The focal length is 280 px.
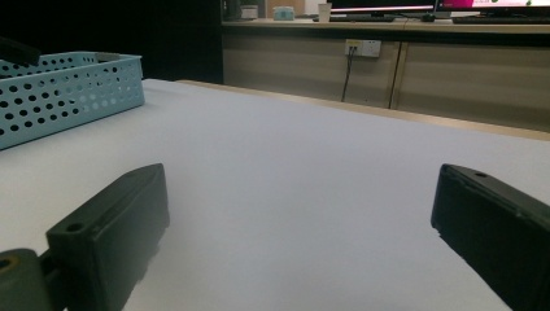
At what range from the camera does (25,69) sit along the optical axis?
1.656 feet

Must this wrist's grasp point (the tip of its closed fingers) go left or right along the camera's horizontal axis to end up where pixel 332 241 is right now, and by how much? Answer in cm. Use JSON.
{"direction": "right", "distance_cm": 3.5}

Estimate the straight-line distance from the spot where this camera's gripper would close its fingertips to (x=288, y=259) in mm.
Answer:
108

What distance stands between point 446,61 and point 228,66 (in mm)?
1195

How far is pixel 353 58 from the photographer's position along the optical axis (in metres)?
1.443

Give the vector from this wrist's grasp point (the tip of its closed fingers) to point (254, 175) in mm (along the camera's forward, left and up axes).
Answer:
(183, 29, -15)

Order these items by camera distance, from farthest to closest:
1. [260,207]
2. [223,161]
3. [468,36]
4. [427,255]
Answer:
[468,36] → [223,161] → [260,207] → [427,255]

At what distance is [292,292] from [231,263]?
0.154 feet

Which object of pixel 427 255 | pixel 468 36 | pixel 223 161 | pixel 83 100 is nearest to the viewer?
pixel 427 255

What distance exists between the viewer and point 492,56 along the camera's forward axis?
119.3cm

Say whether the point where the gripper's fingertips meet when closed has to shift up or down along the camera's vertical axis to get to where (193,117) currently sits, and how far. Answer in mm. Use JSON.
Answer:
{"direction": "up", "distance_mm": 67}

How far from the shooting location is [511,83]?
3.932ft

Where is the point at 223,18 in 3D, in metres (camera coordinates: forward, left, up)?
(1.728, 0.312, 0.839)

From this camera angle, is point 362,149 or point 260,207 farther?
point 362,149

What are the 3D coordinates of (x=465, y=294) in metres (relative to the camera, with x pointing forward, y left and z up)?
(0.169, -0.115, -0.085)

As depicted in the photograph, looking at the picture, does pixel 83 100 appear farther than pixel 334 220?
Yes

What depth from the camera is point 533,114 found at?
120.6 cm

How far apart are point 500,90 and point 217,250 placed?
149.7cm

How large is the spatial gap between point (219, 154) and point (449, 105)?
1.387 metres

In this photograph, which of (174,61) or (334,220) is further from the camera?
(174,61)

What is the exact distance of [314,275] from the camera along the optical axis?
18.6cm

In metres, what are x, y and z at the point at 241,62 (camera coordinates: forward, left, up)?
(1.729, 0.200, 0.566)

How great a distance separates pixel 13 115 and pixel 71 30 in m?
0.749

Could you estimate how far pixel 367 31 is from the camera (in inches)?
53.22

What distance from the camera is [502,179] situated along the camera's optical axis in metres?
0.275

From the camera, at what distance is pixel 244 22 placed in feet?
5.135

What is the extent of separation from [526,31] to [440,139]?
108.4 cm
